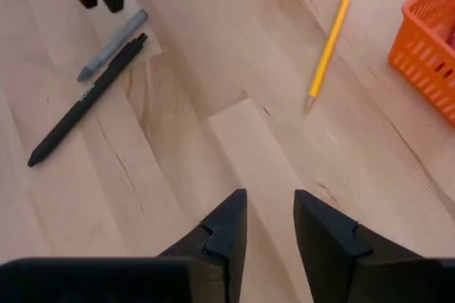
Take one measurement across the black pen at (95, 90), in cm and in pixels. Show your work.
Real span ≈ 14.4 cm
Edge pixels: (30, 166), (144, 34)
Span in pixels = √((144 - 30)² + (166 - 34)²) = 174 px
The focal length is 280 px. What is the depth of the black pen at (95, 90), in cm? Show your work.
Distance = focal length · real span / span in pixels = 280 · 14.4 / 174 = 23.2 cm
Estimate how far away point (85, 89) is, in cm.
23.7
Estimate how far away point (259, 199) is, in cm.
20.8
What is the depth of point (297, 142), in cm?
22.1
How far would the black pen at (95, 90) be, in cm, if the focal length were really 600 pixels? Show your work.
Distance = focal length · real span / span in pixels = 600 · 14.4 / 174 = 49.7 cm
